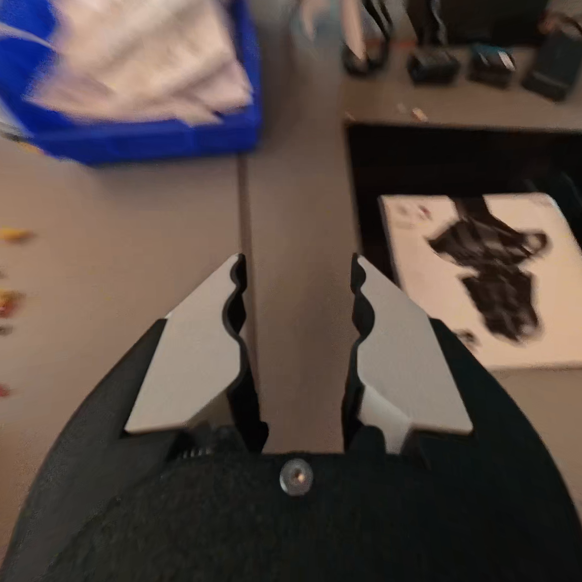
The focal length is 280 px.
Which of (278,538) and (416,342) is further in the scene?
(416,342)

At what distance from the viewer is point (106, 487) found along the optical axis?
5.4 centimetres

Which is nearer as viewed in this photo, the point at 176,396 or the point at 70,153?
the point at 176,396

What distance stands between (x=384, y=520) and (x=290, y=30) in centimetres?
55.6

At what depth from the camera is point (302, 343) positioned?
241 millimetres

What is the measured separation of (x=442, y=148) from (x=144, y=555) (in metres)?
0.410

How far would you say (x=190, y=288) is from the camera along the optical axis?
0.258m

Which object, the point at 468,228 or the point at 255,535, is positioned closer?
the point at 255,535

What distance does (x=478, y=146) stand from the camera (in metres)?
0.329

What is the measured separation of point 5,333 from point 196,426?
278mm

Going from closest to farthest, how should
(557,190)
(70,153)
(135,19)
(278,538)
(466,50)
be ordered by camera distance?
(278,538)
(135,19)
(70,153)
(557,190)
(466,50)

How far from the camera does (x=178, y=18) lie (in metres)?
0.234

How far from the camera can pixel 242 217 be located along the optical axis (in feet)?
0.938

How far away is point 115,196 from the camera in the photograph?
29.2cm

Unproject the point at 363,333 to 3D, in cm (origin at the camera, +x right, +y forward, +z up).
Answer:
(2.8, 10.4, -1.6)

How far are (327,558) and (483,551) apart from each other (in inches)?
0.92

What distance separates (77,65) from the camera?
0.814ft

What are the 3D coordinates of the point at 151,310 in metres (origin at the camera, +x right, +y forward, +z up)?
(-0.122, 0.250, -0.017)

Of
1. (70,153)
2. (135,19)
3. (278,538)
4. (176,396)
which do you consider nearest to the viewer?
(278,538)

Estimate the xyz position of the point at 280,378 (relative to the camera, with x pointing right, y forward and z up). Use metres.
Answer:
(-0.008, 0.231, -0.072)

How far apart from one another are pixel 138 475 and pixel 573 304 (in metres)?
0.360

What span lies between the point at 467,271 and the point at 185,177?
0.308 meters

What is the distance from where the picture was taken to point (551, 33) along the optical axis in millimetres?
390
